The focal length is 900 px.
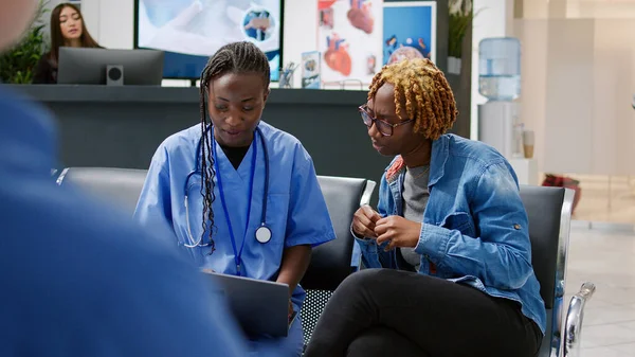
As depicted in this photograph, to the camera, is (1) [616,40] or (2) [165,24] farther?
(1) [616,40]

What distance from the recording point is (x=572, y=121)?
30.7 ft

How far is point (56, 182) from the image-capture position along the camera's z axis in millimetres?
364

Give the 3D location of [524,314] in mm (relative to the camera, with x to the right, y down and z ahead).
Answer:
(484, 317, 2100)

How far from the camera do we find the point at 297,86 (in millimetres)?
7578

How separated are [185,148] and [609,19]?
7883mm

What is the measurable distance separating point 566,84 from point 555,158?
779mm

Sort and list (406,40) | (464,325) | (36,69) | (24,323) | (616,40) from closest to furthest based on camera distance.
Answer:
(24,323), (464,325), (406,40), (36,69), (616,40)

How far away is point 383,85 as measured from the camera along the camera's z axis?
2238 mm

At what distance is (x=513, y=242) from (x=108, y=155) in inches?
92.9

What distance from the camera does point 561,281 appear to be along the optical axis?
2307 mm

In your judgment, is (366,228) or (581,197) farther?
(581,197)

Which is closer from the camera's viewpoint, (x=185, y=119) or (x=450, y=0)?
(x=185, y=119)

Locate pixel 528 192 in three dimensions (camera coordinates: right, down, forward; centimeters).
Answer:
(57, 4, 241)

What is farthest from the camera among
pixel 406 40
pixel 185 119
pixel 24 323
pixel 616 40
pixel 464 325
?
pixel 616 40

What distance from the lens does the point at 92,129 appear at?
158 inches

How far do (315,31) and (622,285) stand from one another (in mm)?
3320

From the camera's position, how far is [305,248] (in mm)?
2207

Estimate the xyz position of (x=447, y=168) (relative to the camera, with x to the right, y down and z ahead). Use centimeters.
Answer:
(31, -2, 216)

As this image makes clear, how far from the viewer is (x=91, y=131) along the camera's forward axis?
158 inches

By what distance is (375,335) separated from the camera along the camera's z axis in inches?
80.5

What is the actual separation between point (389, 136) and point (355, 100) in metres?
1.85

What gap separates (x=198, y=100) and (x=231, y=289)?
89.0 inches
